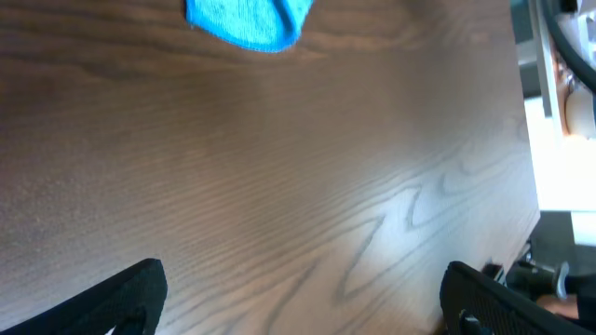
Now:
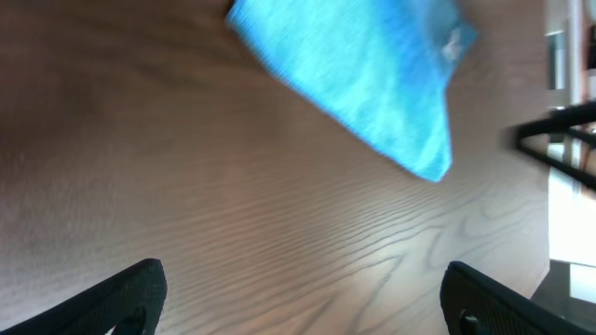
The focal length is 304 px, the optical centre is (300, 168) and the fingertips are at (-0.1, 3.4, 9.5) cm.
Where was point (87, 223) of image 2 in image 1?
[55, 216]
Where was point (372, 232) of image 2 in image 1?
[347, 197]
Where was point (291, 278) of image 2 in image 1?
[270, 248]
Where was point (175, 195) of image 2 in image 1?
[138, 183]
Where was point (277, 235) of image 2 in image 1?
[248, 210]
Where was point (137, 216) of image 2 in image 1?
[104, 205]
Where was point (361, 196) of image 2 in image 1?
[331, 165]
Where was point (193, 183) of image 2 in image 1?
[154, 170]
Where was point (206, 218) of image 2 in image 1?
[173, 200]
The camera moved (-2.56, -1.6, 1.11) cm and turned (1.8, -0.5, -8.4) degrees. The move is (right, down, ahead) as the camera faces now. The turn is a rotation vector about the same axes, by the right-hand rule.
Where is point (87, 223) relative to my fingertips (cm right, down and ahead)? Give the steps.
Same point in image 1: (55, 216)
Lens distortion: small
Corrected for the turn = (55, 216) rotated by (-1.8, 0.5, 8.4) degrees = (53, 189)
Parallax in x = 53 - 87 = -34 px
Pixels from centre = 53 - 300 = -247 px
Depth = (focal length × move right - pixels from centre × move ahead) / parallax = (304 × (-2.56) - (-247) × 1.11) / (-34) = (-778.24 - (-274.17)) / (-34) = -504.07 / (-34) = 14.8 cm
Right of the camera = (x - centre x) × depth / focal length = (87 - 300) × 14.8 / 304 = -10.4 cm
Down from the camera = (y - centre y) × depth / focal length = (223 - 168) × 14.8 / 304 = 2.7 cm
From the fingertips = (right, down, depth) - fingertips = (-10.4, 2.7, 14.8) - (-0.1, 3.4, 9.5) = (-10.3, -0.7, 5.3) cm
Between the fingers? no
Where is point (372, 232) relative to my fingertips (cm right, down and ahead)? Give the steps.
Same point in image 1: (347, 197)
Lens distortion: small
Corrected for the turn = (347, 197) rotated by (-1.8, 0.5, 8.4) degrees = (344, 213)
Parallax in x = 344 - 372 = -28 px
Pixels from centre = 344 - 300 = 44 px
Depth = (focal length × move right - pixels from centre × move ahead) / parallax = (304 × (-2.56) - 44 × 1.11) / (-28) = (-778.24 - 48.84) / (-28) = -827.08 / (-28) = 29.5 cm
Right of the camera = (x - centre x) × depth / focal length = (372 - 300) × 29.5 / 304 = 7.0 cm
Down from the camera = (y - centre y) × depth / focal length = (232 - 168) × 29.5 / 304 = 6.2 cm
From the fingertips = (right, down, depth) - fingertips = (7.0, 6.2, 29.5) - (-0.1, 3.4, 9.5) = (7.1, 2.8, 20.0) cm
Between the fingers? no
